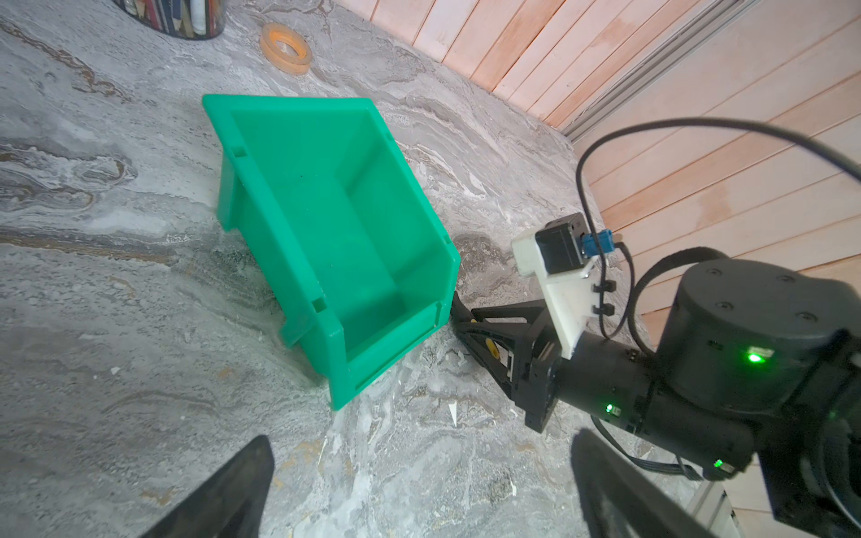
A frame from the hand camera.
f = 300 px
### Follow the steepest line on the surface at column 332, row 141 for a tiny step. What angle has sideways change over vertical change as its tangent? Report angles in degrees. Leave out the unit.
5

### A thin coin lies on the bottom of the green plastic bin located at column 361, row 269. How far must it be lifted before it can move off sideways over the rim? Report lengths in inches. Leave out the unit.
3

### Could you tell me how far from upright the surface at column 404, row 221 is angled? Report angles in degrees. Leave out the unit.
3

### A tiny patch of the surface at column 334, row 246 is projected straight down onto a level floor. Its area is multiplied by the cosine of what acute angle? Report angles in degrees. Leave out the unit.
1

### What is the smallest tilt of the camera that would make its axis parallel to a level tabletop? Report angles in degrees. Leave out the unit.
47

